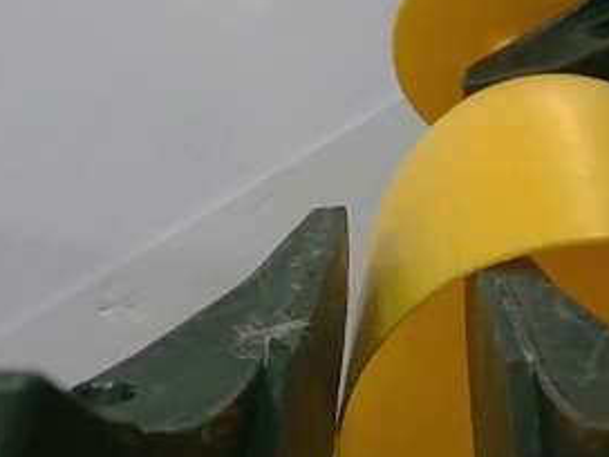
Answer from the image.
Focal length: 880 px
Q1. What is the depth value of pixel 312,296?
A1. Somewhere near 10.6 cm.

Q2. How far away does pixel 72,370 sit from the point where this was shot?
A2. It's roughly 65.3 cm from the lens.

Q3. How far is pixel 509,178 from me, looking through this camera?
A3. The camera is 14.8 cm from pixel 509,178.

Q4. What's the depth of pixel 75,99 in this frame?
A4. Looks like 65.2 cm.

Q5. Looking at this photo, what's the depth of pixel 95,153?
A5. That's 65.2 cm.

